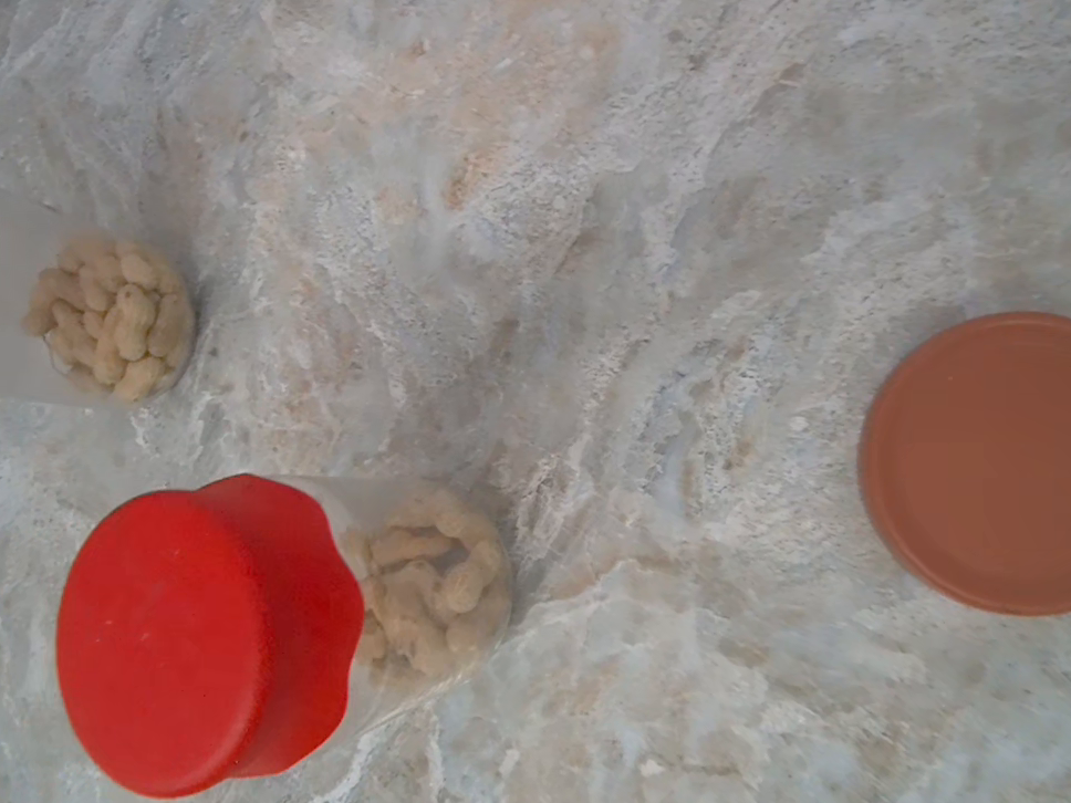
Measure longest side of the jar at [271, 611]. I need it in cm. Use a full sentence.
Measured along its longest side, the jar at [271, 611] is about 12.9 cm.
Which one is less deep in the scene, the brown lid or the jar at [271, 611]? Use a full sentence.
Comparing the brown lid and the jar at [271, 611], the smaller distance from the camera belongs to the jar.
